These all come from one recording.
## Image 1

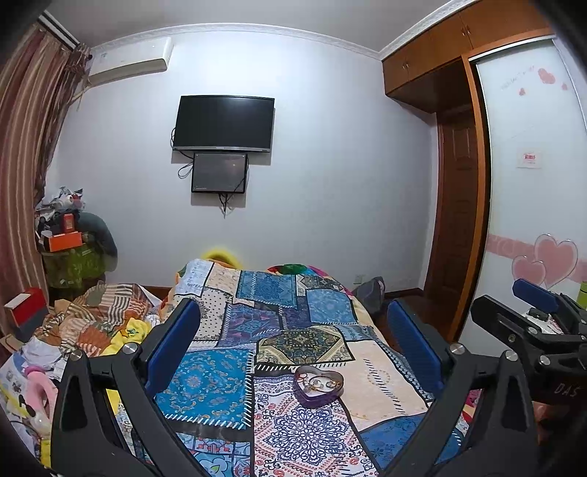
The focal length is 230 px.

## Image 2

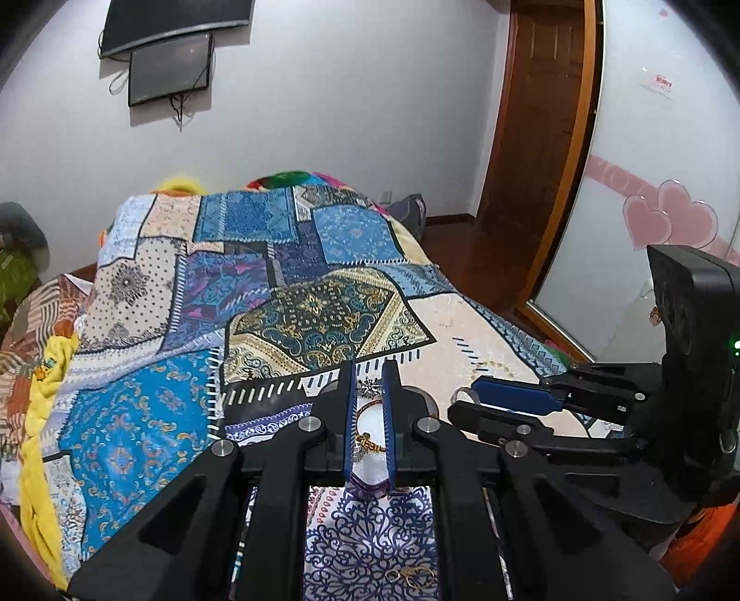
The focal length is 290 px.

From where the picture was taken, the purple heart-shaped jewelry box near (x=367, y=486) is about 0.16m away.
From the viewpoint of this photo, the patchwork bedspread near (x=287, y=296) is 0.34m away.
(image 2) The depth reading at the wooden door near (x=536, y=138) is 1.42m.
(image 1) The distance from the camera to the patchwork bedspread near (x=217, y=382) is 0.38m.
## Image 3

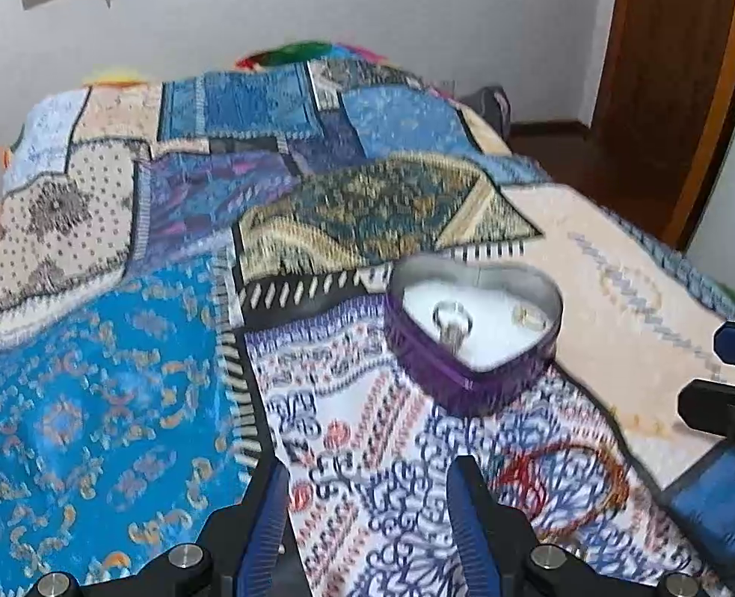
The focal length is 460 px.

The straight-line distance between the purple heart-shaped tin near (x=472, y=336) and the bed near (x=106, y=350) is 0.23m.
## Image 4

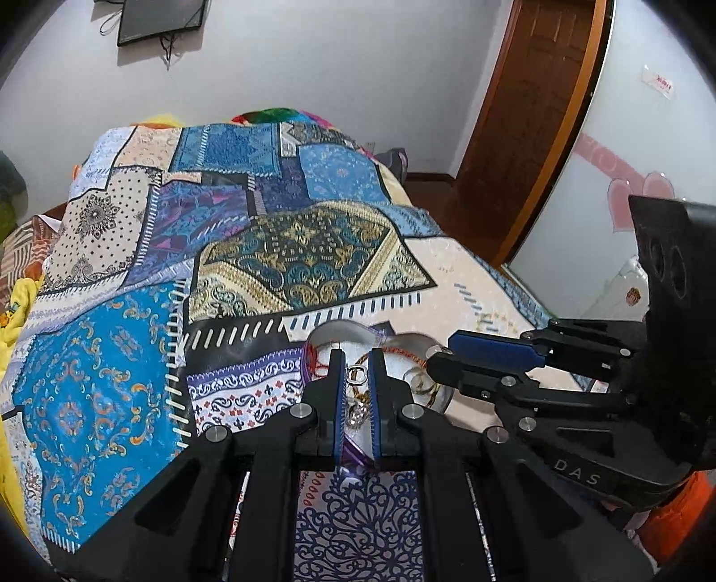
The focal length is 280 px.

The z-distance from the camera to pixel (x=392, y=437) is 0.07m.
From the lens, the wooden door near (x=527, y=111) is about 1.27m away.
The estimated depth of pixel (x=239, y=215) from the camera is 0.31m.
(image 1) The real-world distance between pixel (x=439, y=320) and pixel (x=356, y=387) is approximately 1.83m.
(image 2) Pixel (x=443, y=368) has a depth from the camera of 0.29m.
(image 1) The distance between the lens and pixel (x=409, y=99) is 1.70m.
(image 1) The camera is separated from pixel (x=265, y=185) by 1.65m.
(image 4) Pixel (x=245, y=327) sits 0.20m from the camera.
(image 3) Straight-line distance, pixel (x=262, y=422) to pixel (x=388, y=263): 0.15m.
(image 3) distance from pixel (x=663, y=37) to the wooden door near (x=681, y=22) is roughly 0.13m
